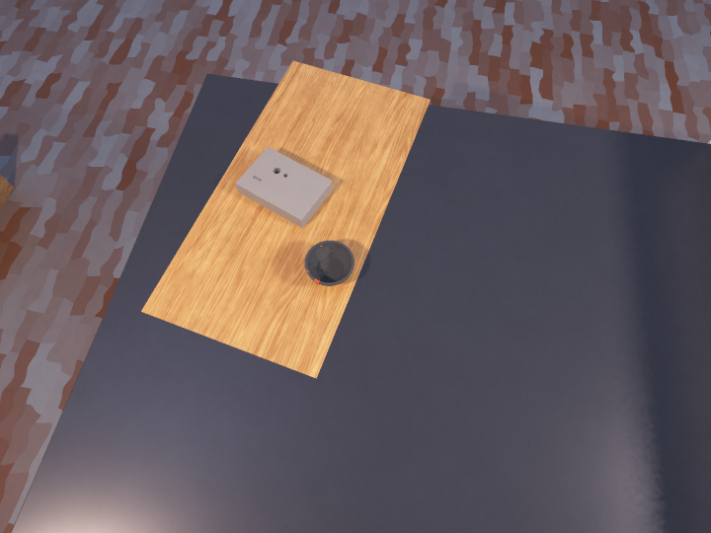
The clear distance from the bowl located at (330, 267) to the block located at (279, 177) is 2.4 in.
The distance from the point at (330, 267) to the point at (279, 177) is 8.4 in.
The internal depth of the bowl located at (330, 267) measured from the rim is 1.1 in.
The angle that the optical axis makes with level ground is 64°.
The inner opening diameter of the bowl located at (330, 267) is 3.1 in.
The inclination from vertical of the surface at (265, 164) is 90°.
